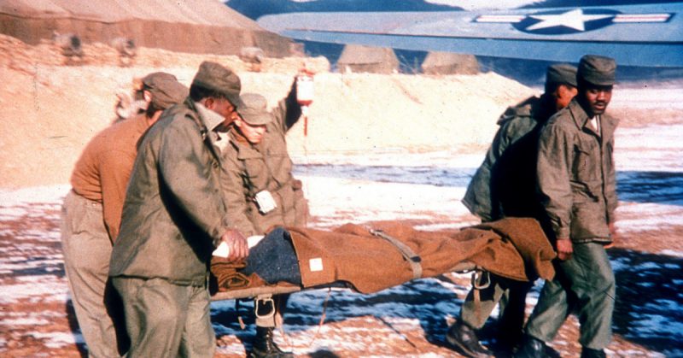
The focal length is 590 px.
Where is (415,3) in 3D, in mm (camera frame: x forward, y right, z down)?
(56594, 7118, -16869)

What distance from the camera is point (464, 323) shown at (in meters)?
4.73

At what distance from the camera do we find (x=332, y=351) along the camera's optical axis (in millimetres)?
4754

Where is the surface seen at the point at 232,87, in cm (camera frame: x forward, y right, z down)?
(335, -62, -52)

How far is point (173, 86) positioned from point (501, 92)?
97.5 ft

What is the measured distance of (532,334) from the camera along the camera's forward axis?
423cm

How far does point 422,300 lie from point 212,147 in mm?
3454

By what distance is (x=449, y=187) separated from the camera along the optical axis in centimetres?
1273

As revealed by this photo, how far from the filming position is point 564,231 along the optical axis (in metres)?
3.97

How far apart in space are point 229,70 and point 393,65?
1214 inches

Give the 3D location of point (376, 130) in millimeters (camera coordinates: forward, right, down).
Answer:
(21031, 1238, -1743)

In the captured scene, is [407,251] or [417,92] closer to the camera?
[407,251]

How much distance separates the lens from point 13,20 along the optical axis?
80.9 feet

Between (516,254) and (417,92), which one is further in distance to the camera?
(417,92)

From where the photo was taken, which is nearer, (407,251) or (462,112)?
(407,251)

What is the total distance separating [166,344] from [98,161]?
119cm

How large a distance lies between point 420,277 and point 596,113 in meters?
1.67

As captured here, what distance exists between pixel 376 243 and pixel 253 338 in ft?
4.64

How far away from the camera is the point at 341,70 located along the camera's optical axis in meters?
29.0

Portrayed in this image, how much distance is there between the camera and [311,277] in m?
3.85

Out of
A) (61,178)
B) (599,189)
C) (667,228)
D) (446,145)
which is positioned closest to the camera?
(599,189)

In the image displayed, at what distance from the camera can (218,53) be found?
32.2 meters

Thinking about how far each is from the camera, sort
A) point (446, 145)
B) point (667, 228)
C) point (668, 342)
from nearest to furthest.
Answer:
1. point (668, 342)
2. point (667, 228)
3. point (446, 145)
